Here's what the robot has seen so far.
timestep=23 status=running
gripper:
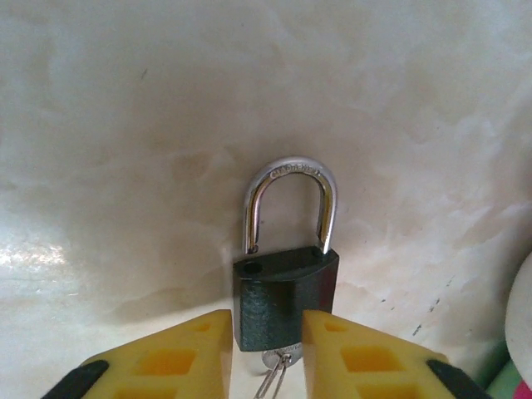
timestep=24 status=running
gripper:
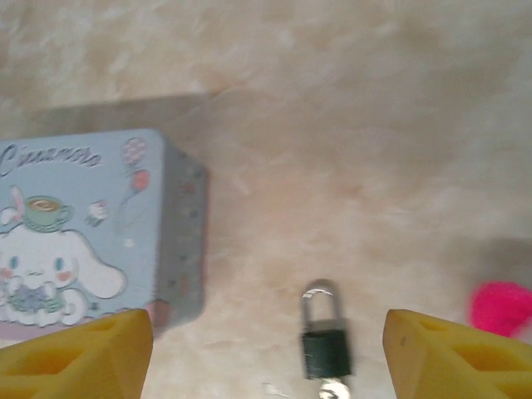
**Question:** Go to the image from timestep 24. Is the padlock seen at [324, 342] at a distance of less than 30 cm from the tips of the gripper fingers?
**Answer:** Yes

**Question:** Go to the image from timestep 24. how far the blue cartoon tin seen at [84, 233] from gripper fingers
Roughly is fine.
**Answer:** Looks like 15 cm.

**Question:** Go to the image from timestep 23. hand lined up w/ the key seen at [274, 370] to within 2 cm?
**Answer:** No

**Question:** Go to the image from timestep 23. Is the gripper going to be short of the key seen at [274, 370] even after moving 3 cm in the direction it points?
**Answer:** No

